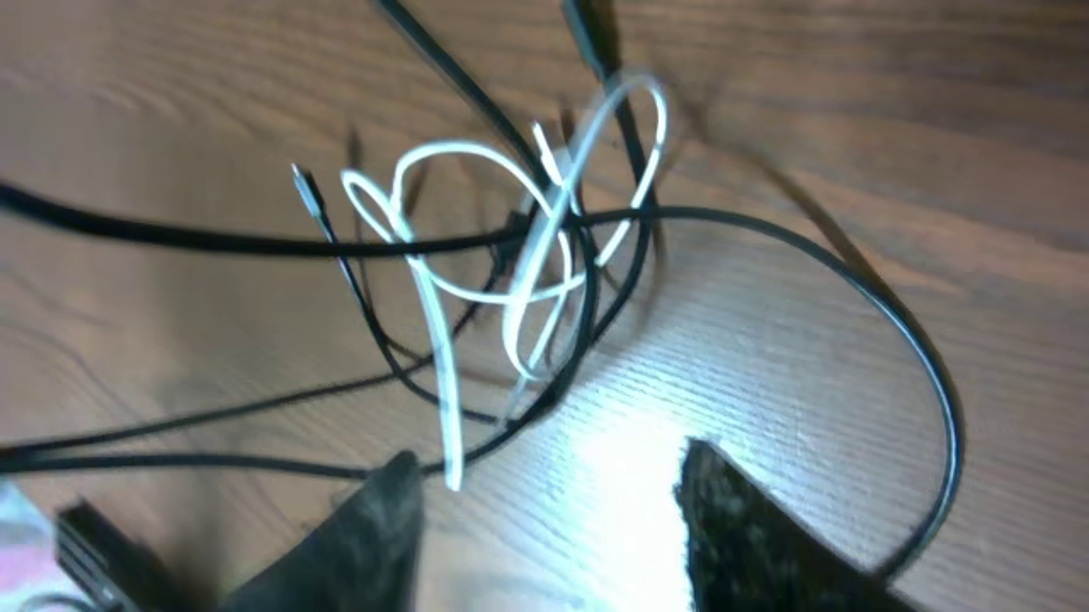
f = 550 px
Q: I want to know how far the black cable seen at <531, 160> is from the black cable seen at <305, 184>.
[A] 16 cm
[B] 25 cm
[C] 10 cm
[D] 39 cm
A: [A]
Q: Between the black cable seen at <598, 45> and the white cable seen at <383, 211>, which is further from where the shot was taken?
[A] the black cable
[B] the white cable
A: [B]
